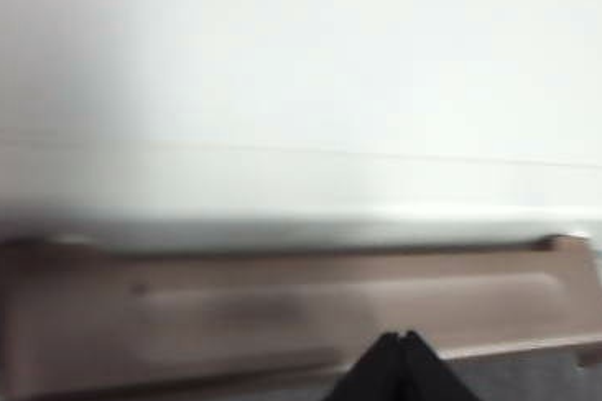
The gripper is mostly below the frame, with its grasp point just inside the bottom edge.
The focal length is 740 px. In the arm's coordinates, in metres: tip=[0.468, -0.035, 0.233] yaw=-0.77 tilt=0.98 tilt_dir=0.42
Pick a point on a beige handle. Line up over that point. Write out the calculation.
Beige handle: at (306, 322)
Where the gripper would land: (378, 399)
Gap right in the picture ≈ -0.010 m
Gap up in the picture ≈ 0.015 m
Picture right, in the arm's axes = (cos(yaw), sin(yaw)) = (cos(-0.77), sin(-0.77)) = (0.718, -0.696)
Picture up, in the arm's axes = (-sin(yaw), cos(yaw)) = (0.696, 0.718)
Move = gap right × picture right + gap up × picture up = -0.010 × (0.718, -0.696) + 0.015 × (0.696, 0.718) = (0.003, 0.018) m
New position = tip + move = (0.468, -0.035) + (0.003, 0.018) = (0.471, -0.017) m
Distance to move = √(0.003² + 0.018²) = 0.018 m
Lined up to begin with (within 0.02 m)? 0.018 < 0.02, so yes
